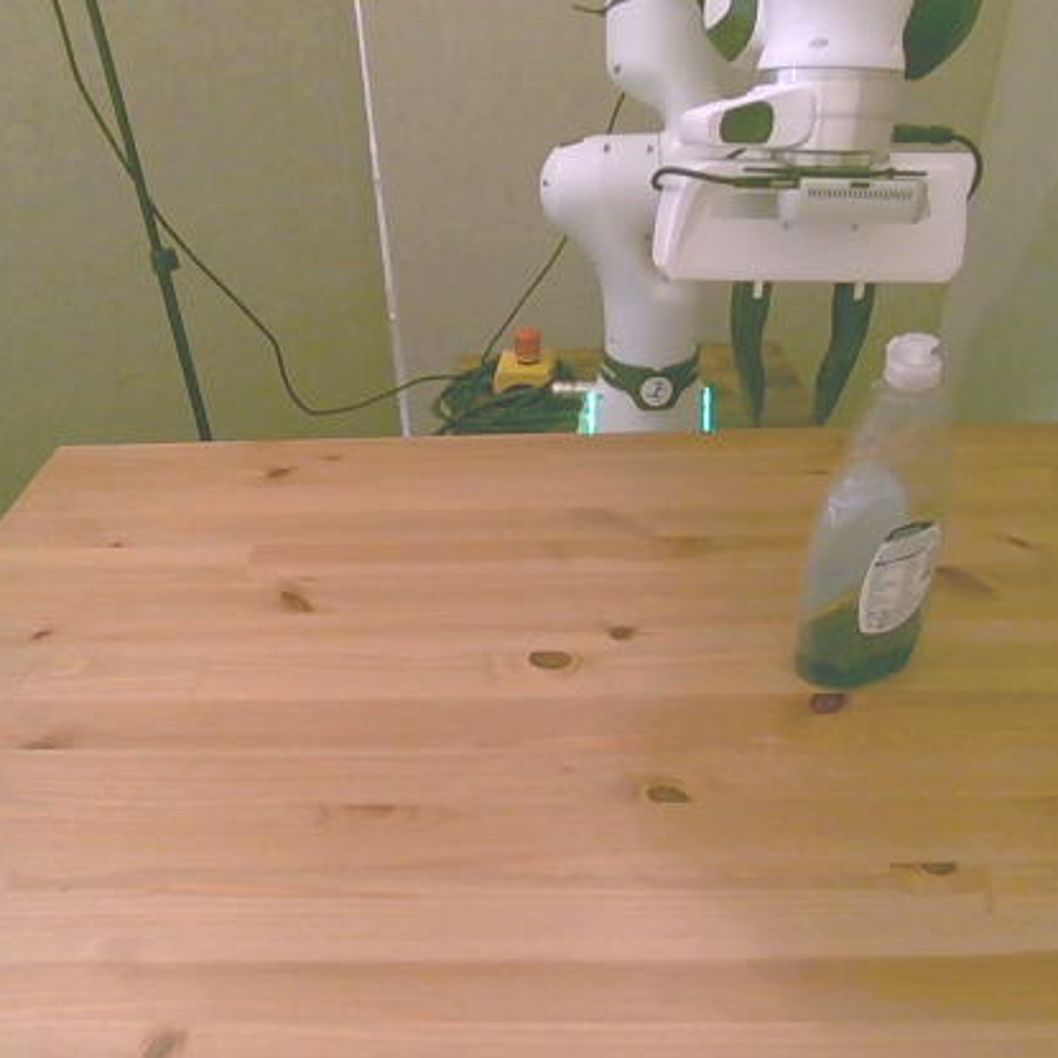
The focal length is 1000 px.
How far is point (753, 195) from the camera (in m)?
0.62
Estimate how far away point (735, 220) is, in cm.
62.7
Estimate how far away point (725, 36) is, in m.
0.65
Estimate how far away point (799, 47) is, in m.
0.58
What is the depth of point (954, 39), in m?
0.66
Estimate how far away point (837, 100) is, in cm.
58.1
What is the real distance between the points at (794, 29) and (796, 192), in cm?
9.3
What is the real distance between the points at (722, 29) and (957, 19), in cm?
15.2
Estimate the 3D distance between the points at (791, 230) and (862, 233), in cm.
4.6
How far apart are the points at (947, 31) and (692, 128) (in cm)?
19.7
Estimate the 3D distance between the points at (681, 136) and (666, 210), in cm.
4.8
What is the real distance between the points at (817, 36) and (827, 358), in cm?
20.4
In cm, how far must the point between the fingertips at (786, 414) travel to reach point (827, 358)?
4.6
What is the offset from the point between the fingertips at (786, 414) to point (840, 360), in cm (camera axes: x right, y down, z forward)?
2.9, -3.4, -2.4
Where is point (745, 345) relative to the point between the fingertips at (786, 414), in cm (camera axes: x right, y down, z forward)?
-3.6, -4.3, -3.1
